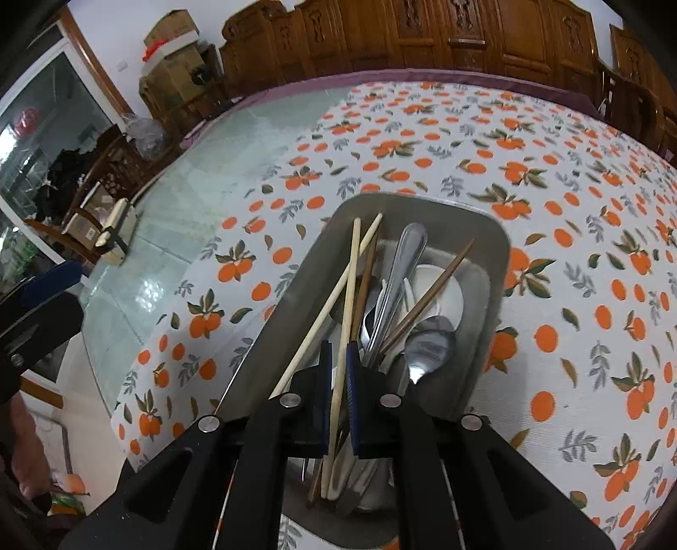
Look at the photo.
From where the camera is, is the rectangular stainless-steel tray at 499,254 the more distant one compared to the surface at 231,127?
no
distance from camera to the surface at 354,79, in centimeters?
approx. 84.8 cm
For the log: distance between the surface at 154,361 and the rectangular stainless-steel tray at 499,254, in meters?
approx. 0.347 m
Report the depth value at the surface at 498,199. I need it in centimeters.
approx. 21.1 cm
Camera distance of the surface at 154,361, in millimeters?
approx. 239 mm
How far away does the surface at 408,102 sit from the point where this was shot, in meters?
approx. 0.366 m
